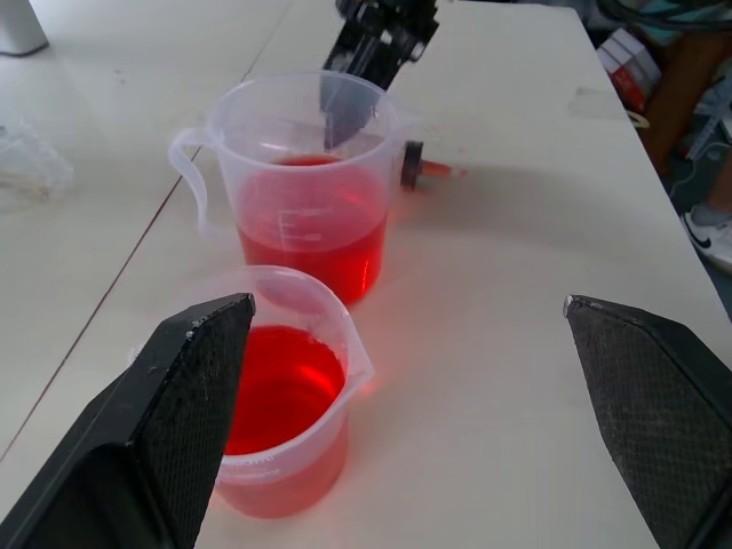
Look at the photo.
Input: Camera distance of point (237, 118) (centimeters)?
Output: 24.3
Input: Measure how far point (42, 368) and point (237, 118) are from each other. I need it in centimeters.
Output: 17.3
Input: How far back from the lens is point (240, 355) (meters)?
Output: 0.091
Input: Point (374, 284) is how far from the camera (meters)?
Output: 0.286
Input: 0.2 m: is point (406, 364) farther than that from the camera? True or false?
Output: True
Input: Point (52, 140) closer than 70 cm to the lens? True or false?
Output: True
